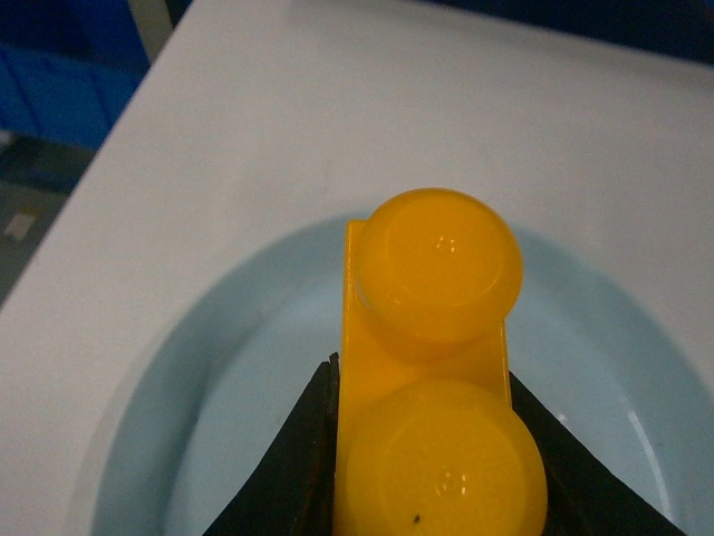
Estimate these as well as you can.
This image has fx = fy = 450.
distance from point x=324, y=316 to the yellow block located at x=430, y=370 in cm? Leave out the unit.
8.5
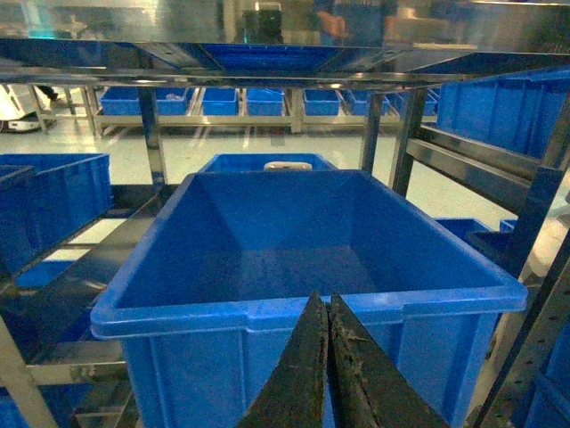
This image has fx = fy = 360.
distance from point x=153, y=395 to point x=183, y=51 in cm? Leave out the unit.
34.4
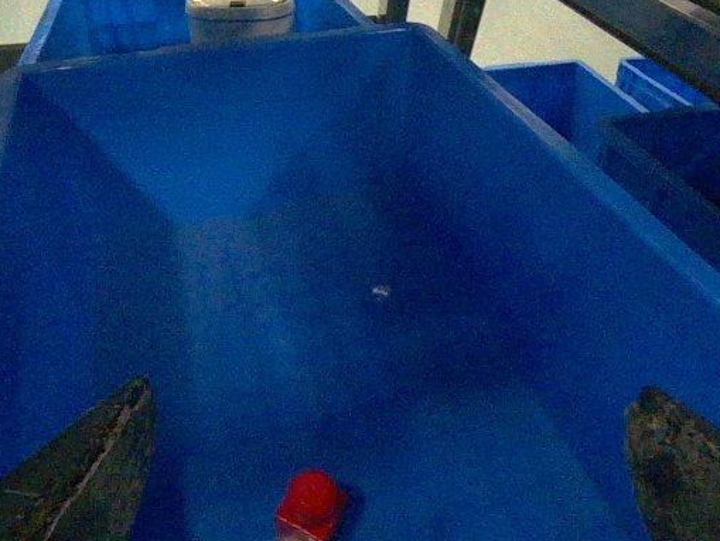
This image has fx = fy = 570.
distance from the red block located at x=310, y=517 to point x=113, y=29 in cm? Leave out the unit.
77.2
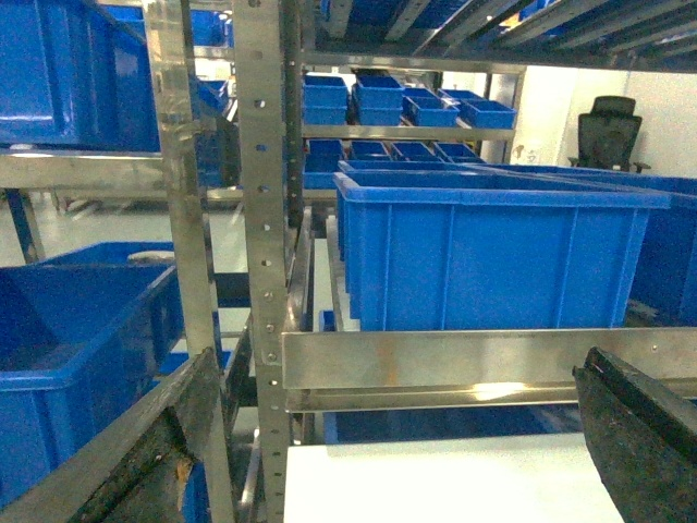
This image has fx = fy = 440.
distance from the blue crate located at x=490, y=255 to point x=114, y=357 in cm? Leave out the unit.
51.3
